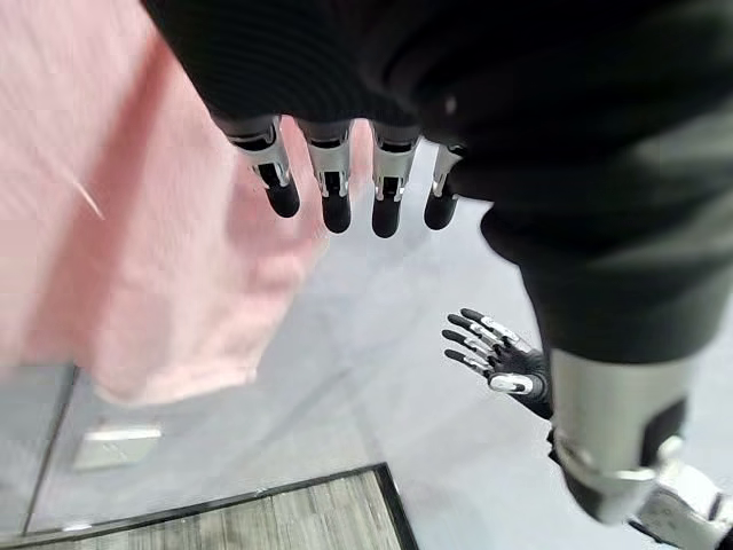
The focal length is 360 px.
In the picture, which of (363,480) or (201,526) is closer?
(201,526)

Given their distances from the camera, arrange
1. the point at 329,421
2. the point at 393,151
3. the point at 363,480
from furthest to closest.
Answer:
the point at 363,480
the point at 329,421
the point at 393,151

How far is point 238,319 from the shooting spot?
30.3cm

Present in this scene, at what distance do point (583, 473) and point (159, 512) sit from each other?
38.49 inches

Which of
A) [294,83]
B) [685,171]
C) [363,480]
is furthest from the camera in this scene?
[363,480]

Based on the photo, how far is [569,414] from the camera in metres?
0.10

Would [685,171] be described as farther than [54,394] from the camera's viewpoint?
No

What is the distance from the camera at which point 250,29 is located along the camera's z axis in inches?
2.76

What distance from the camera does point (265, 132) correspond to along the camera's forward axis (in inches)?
5.06

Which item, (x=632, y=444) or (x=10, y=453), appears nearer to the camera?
(x=632, y=444)

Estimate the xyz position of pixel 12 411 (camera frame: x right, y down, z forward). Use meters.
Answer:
(-0.396, 0.127, 0.388)

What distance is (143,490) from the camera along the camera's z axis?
26.83 inches

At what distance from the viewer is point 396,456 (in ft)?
3.87

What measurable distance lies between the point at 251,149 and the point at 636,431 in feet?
0.50

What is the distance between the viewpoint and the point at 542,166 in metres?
0.06

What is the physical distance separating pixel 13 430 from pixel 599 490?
584mm

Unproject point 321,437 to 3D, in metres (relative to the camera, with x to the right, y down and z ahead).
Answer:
(-0.119, 0.315, 0.798)

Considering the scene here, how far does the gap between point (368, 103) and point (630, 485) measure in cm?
13.0

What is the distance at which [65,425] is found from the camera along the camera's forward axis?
1.452ft

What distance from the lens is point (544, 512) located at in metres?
0.85

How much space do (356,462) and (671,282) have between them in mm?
1120

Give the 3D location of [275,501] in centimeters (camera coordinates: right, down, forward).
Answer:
(-26.7, 55.3, 96.6)
